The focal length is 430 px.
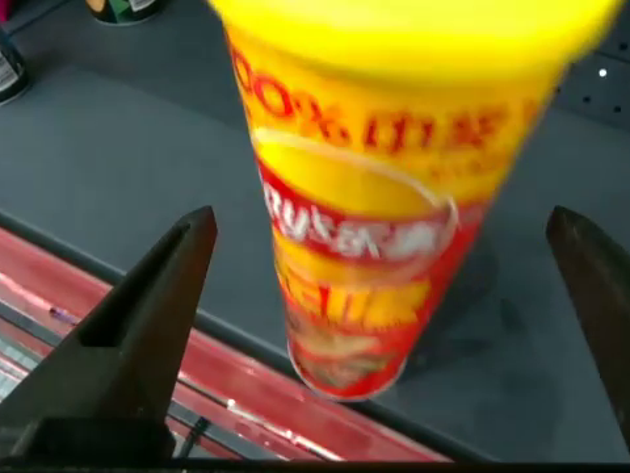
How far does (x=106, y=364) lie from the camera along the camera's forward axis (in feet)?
0.25

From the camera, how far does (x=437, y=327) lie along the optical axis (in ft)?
0.82

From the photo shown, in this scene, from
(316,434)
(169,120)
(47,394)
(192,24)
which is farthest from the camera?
(192,24)

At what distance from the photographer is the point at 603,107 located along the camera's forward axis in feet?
1.11

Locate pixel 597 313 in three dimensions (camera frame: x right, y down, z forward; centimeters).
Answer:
(6.5, 1.8, 9.4)

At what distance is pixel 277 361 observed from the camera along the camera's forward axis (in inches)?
9.36

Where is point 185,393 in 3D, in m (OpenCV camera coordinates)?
(-0.070, 0.087, 0.246)

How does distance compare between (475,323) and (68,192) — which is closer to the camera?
(475,323)

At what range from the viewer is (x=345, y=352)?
156 mm

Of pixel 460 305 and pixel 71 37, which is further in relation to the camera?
pixel 71 37

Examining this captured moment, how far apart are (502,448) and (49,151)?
347mm

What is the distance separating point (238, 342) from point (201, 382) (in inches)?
1.13

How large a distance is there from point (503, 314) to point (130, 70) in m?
0.35

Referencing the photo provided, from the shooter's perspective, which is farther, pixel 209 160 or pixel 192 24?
pixel 192 24

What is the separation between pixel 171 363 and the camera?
0.318 ft

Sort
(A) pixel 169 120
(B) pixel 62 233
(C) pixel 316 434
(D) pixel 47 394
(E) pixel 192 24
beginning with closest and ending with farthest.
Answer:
(D) pixel 47 394
(C) pixel 316 434
(B) pixel 62 233
(A) pixel 169 120
(E) pixel 192 24

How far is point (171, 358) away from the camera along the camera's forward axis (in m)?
0.10

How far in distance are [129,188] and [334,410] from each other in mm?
200

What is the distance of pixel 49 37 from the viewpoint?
402mm

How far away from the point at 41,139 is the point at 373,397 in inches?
11.65

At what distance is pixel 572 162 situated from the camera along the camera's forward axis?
1.065 feet

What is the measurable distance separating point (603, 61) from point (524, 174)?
10.9cm

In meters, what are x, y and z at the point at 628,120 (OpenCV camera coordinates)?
(0.257, -0.095, 0.336)
